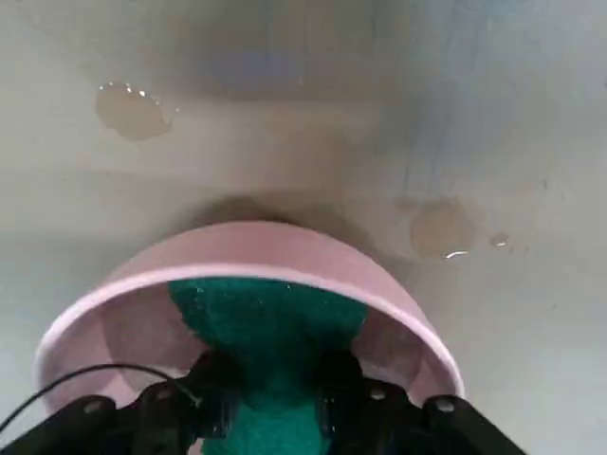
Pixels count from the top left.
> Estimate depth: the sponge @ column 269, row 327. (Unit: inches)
Maybe 4.9 in.
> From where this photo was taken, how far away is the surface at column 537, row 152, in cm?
Estimated at 12.4 cm.
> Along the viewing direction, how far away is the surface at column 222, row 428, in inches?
It's about 4.3 in away.
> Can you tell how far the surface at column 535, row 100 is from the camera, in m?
Close to 0.115 m.
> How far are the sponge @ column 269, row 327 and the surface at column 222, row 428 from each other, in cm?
approx 3.3 cm
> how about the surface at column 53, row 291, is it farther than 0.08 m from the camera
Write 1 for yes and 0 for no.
1
